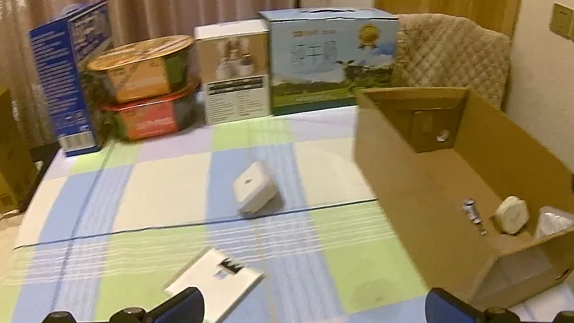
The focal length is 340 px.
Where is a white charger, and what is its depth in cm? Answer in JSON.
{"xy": [256, 191], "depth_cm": 43.8}
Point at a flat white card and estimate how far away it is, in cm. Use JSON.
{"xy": [217, 284], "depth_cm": 37.7}
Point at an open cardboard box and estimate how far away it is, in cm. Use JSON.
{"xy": [414, 175], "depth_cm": 35.9}
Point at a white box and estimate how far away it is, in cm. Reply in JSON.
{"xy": [235, 70], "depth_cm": 58.5}
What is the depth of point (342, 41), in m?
0.607
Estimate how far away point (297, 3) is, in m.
1.352
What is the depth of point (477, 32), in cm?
76.2
